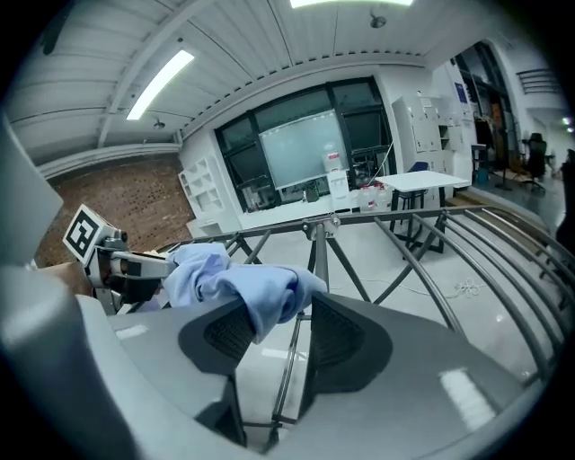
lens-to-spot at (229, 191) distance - 9.4 feet
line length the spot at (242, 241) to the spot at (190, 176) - 10.4 feet
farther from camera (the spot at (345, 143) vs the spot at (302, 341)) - The spot at (345, 143)
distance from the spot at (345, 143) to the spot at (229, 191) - 8.6 feet
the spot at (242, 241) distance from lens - 1.3 feet
